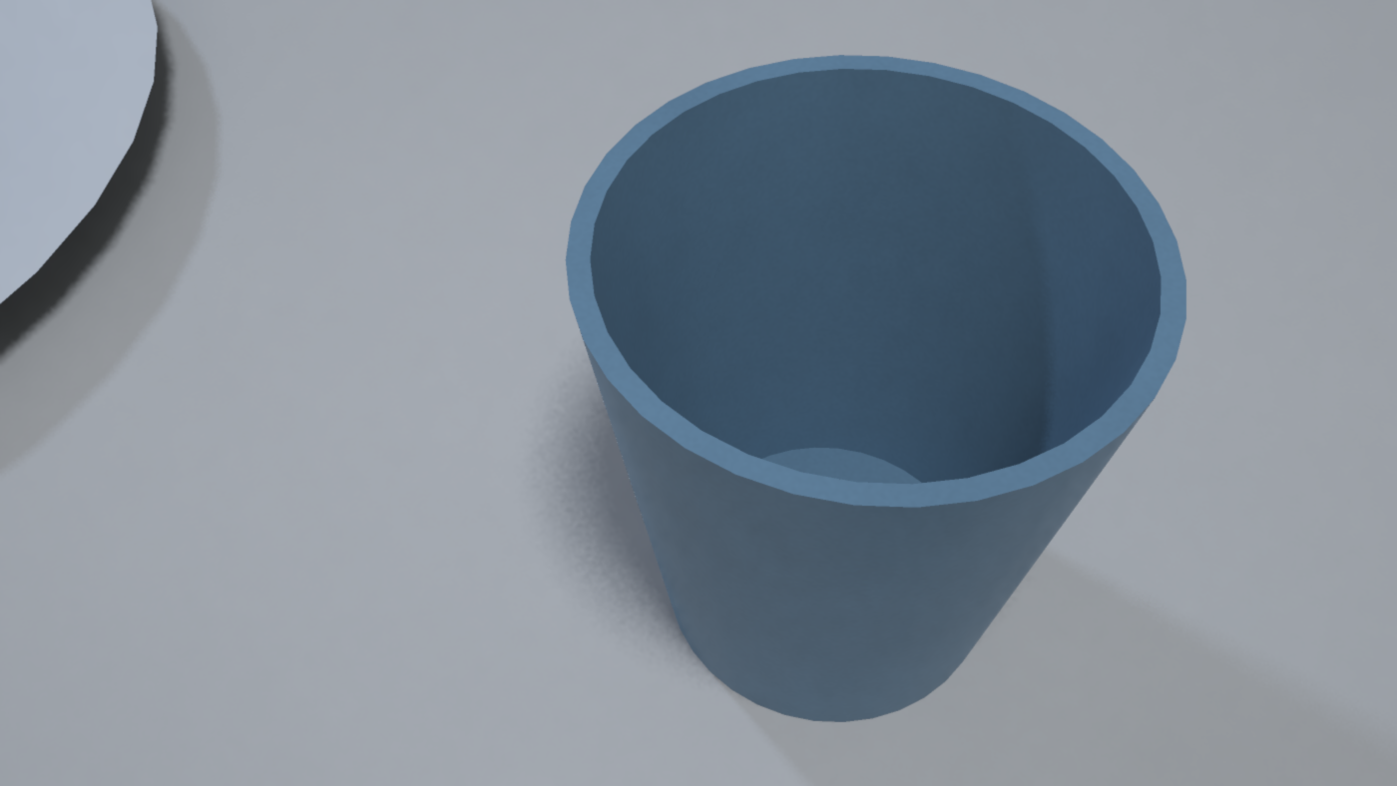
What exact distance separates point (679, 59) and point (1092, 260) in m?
0.153

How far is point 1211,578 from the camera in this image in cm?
23.1

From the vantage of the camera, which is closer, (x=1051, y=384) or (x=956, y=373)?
(x=1051, y=384)

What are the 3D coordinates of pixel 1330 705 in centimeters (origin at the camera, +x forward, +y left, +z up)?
(21.7, -9.9, -4.9)

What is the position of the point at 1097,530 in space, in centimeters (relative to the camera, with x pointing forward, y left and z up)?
(23.7, -6.9, -2.4)

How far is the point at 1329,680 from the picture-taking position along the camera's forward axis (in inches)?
8.63

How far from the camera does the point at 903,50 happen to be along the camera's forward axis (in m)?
0.317

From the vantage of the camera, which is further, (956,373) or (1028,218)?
(956,373)

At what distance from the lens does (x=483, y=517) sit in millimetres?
238

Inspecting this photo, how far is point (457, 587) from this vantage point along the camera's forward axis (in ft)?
0.753

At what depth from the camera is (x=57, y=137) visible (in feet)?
0.918

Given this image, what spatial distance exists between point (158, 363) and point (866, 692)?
147 millimetres

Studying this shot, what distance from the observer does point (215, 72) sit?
31.2cm

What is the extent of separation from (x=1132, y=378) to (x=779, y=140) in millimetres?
63

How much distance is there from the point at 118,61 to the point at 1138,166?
0.714ft

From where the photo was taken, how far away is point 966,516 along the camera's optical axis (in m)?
0.150

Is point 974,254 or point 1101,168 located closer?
point 1101,168
